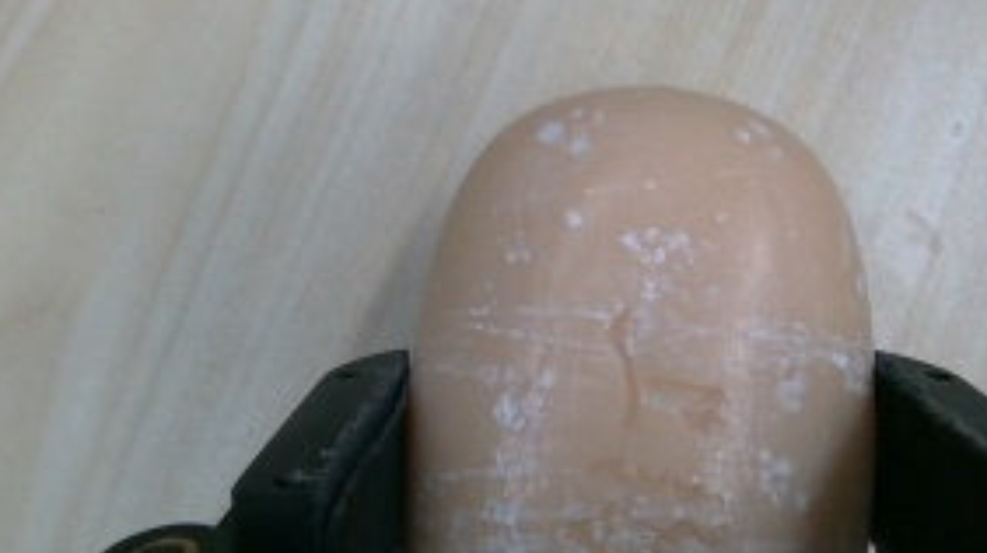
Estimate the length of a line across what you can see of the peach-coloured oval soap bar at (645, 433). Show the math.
Real size ≈ 5.1 cm
Opposite edges: (410, 429), (868, 437)
Size in the image = √((868 − 410)² + (437 − 429)²) = 458 px
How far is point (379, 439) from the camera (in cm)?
8.0
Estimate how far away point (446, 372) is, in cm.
8.3
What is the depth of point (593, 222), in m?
0.080
